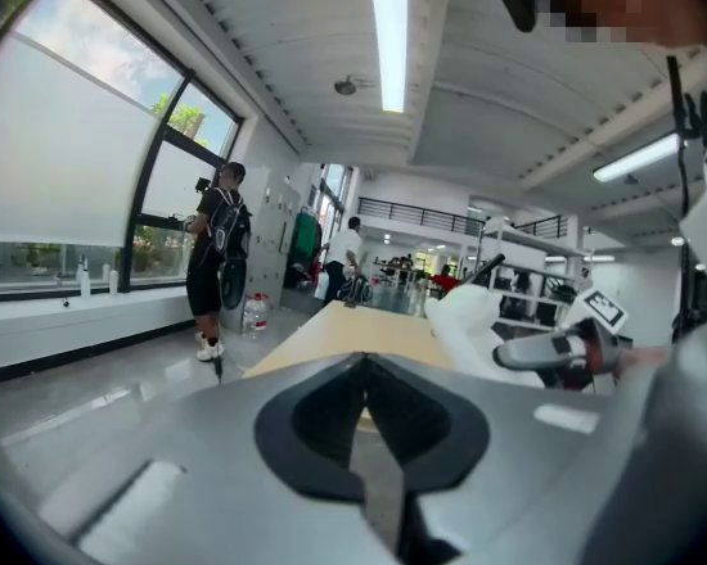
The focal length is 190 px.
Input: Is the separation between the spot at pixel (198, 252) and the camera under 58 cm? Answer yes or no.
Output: No.
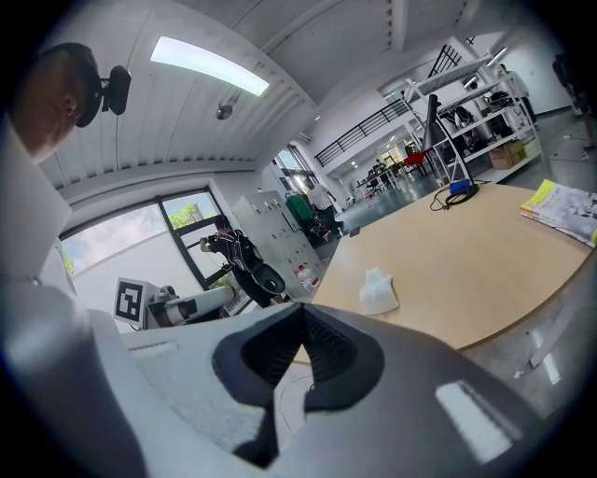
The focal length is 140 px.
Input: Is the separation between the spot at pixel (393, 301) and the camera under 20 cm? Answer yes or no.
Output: No.
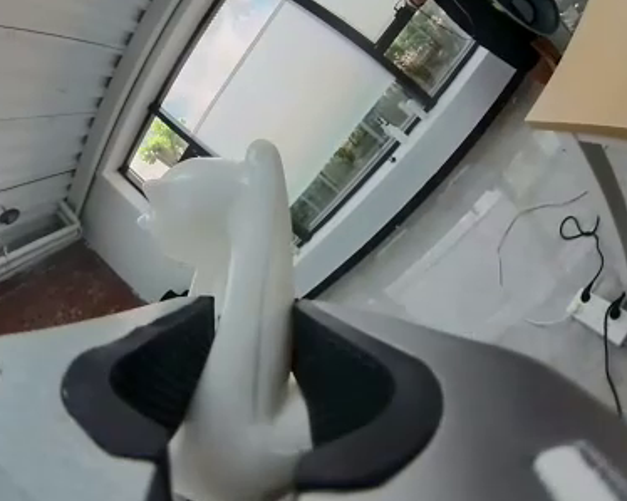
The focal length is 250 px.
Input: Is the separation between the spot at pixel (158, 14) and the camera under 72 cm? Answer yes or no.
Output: No.
